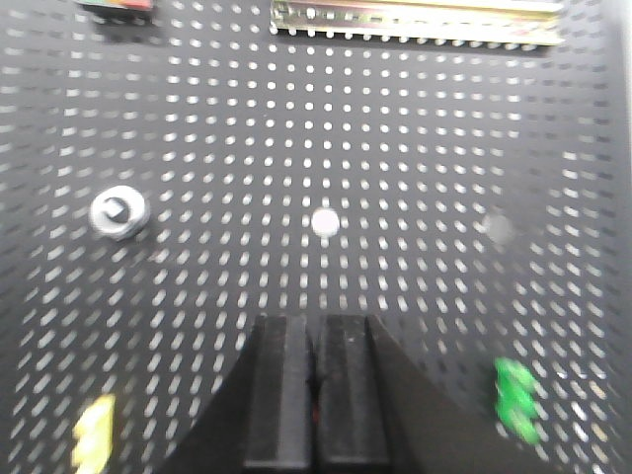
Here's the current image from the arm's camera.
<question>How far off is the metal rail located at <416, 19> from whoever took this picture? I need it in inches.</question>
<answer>16.4 inches</answer>
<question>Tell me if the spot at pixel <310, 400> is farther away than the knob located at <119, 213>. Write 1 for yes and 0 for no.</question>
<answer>0</answer>
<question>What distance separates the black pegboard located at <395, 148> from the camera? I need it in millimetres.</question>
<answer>408 millimetres</answer>
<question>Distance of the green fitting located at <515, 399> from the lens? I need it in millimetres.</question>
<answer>360 millimetres</answer>
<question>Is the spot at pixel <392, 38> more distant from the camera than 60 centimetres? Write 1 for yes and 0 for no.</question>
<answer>0</answer>
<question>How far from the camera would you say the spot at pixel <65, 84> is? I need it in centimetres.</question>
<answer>39.6 centimetres</answer>
